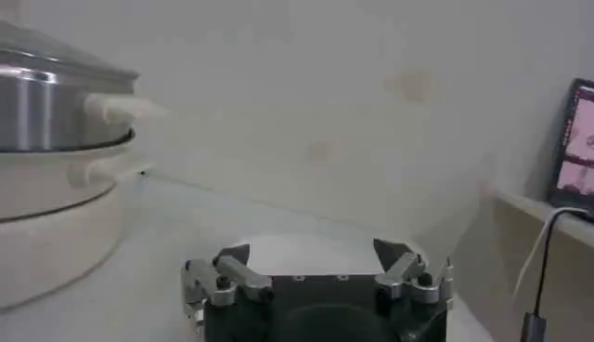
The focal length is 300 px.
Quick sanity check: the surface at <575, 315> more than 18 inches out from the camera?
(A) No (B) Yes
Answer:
B
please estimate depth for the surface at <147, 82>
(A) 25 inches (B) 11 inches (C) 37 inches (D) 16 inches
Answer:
A
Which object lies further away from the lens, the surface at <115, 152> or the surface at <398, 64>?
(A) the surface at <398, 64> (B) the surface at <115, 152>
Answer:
A
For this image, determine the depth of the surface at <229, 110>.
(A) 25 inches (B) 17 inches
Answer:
A
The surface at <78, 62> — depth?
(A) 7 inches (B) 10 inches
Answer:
B
